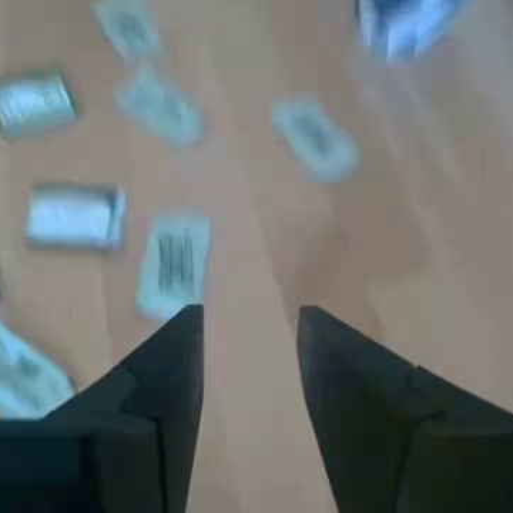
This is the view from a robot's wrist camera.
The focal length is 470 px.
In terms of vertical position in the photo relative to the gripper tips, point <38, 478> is further down.
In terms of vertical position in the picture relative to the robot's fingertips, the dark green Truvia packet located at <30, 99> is further up.
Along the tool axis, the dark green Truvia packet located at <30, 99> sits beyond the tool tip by 21.6 cm.
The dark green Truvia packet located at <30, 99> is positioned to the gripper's left.
